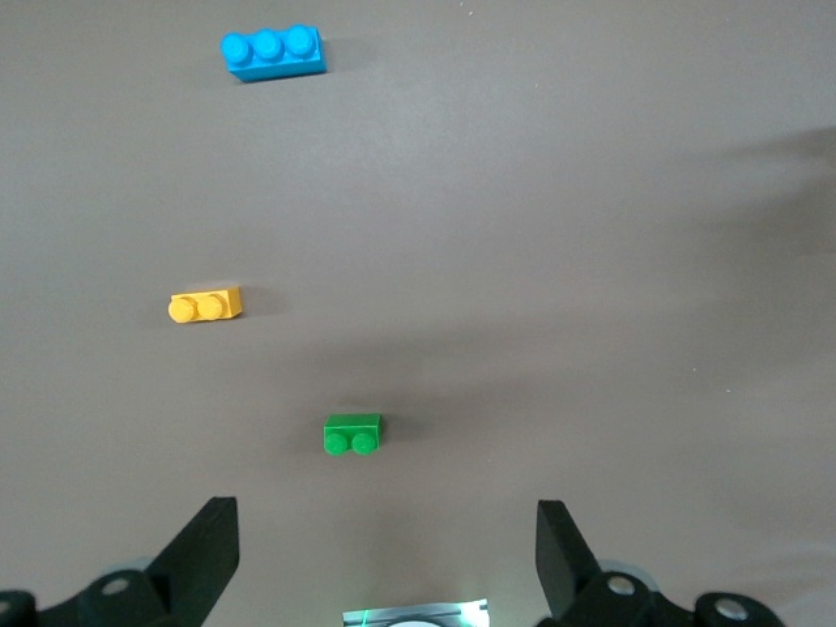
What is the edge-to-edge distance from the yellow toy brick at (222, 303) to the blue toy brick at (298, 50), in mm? 216
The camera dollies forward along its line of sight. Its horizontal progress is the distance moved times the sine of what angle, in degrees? 11
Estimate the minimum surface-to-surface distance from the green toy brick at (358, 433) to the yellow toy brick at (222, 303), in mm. 157
